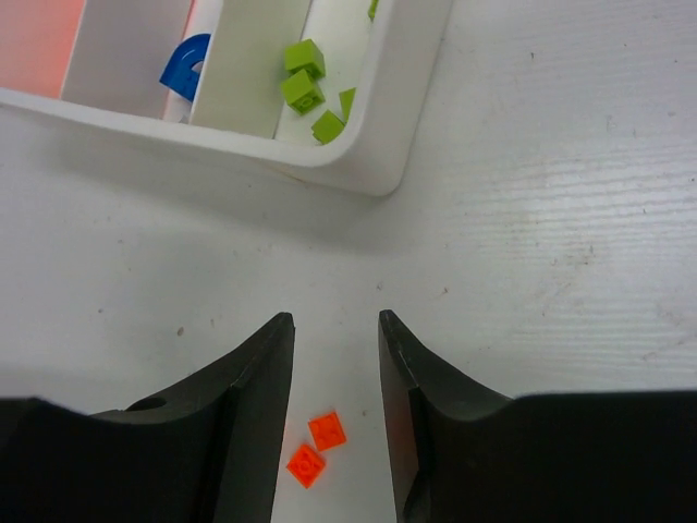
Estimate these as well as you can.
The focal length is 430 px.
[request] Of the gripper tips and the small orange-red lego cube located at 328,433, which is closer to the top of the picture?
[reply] the gripper tips
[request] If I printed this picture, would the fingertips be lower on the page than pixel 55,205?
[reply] yes
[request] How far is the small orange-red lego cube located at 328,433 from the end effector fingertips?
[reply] approx. 9.7 centimetres
